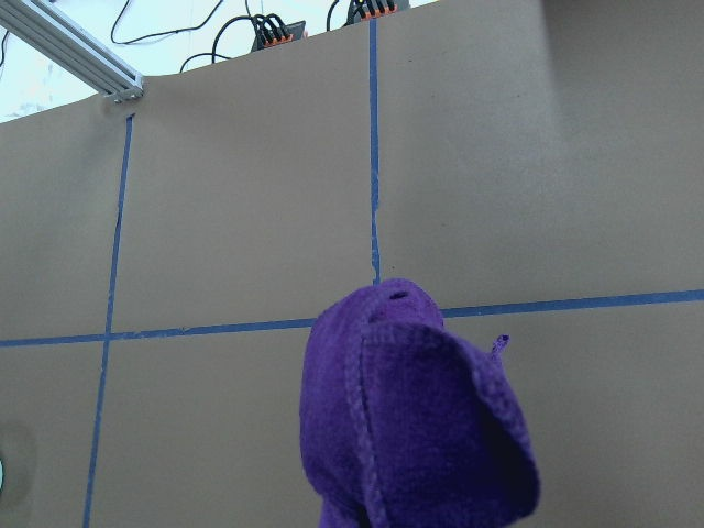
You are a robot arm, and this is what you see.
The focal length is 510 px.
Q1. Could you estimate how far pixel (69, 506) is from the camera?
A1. about 0.663m

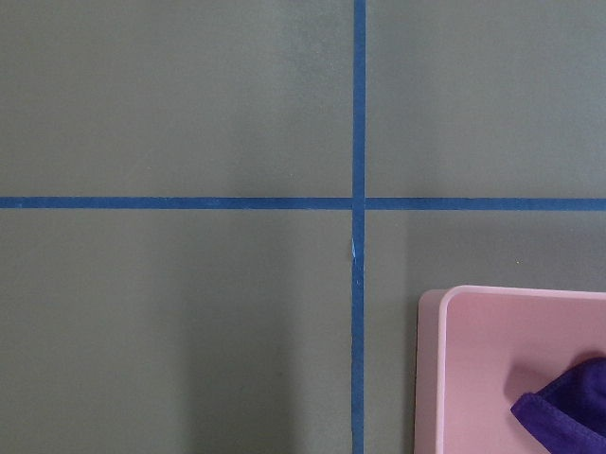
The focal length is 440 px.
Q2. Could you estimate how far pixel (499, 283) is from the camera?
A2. about 0.352m

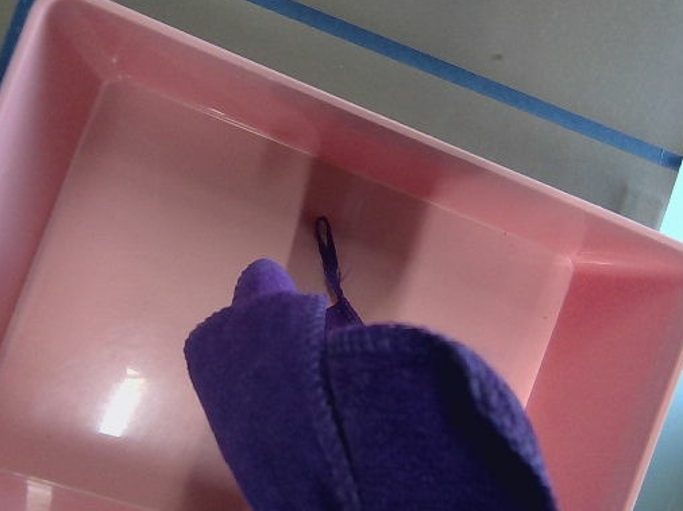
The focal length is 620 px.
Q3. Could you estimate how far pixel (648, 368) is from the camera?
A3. about 0.321m

